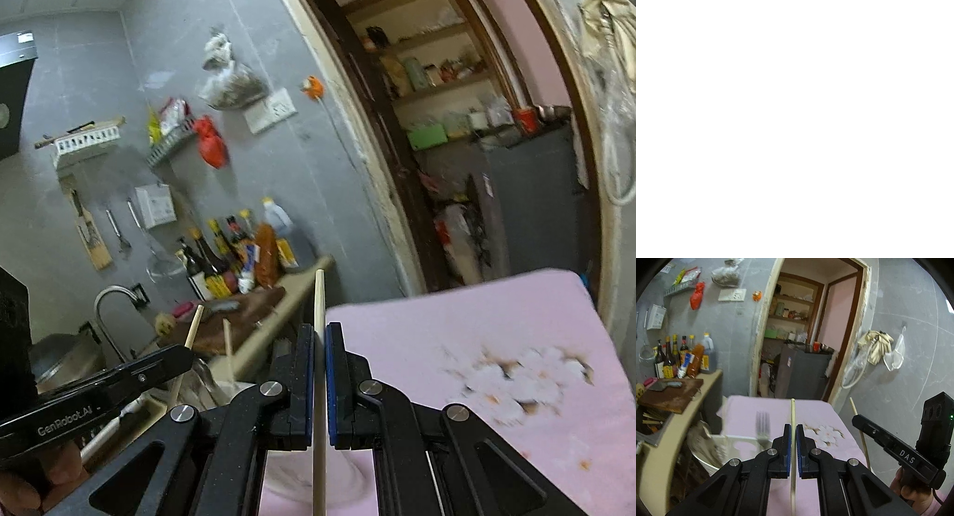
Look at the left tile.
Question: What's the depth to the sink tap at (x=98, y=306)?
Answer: 59.7 cm

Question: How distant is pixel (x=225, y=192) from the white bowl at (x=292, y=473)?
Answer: 95.4 cm

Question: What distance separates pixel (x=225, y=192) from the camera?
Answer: 98.8 cm

